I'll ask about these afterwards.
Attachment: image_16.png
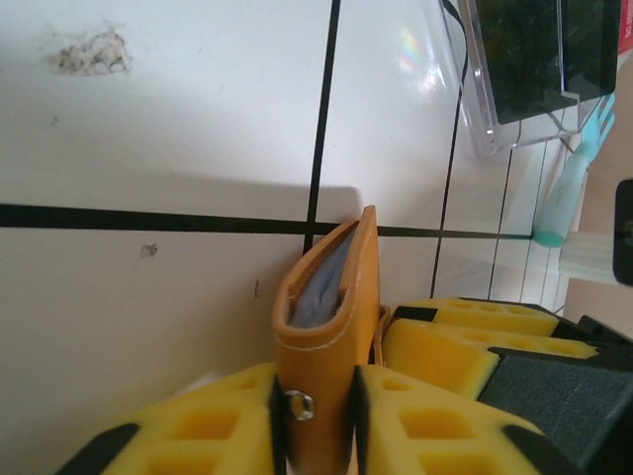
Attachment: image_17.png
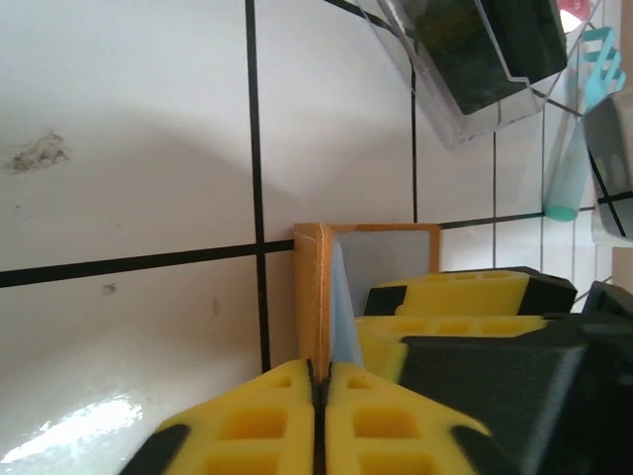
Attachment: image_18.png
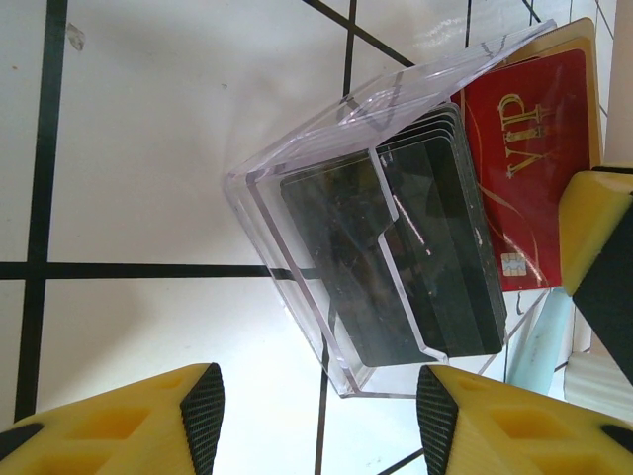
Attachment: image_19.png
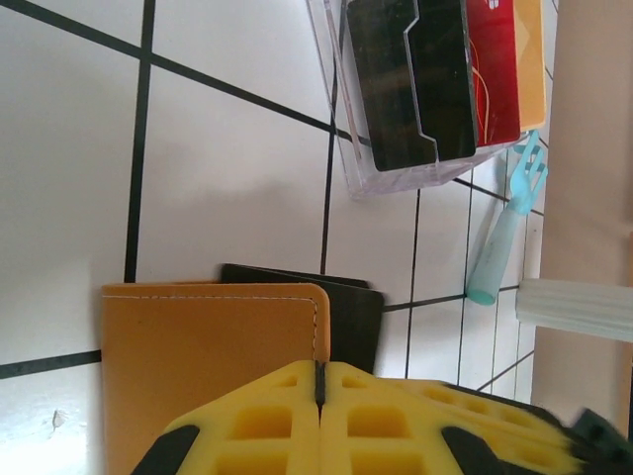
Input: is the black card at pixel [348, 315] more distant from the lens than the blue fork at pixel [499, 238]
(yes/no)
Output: No.
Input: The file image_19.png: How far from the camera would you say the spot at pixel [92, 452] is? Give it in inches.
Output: About 4.9 in.
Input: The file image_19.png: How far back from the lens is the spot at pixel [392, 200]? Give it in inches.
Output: About 10.0 in.
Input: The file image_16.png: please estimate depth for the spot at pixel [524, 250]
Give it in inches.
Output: About 13.3 in.
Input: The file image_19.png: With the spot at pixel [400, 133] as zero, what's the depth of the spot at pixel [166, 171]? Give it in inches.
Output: About -2.7 in.
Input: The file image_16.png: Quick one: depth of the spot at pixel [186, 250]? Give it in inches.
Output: About 3.6 in.
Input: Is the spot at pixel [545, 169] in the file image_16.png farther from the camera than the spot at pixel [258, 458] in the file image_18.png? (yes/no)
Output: Yes.
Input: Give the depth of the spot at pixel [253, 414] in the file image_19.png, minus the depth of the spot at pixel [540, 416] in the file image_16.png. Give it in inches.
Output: -1.4 in.
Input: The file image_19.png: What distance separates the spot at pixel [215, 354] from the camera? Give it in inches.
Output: About 4.2 in.
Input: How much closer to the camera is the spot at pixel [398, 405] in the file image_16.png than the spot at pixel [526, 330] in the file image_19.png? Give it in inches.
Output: 18.2 in.
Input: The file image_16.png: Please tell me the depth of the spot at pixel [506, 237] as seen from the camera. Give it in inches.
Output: About 11.5 in.
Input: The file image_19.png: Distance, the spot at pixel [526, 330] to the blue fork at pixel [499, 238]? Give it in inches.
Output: About 9.1 in.
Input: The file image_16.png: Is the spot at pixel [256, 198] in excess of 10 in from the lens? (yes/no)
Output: No.
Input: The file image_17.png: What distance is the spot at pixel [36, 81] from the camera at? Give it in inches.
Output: About 3.8 in.
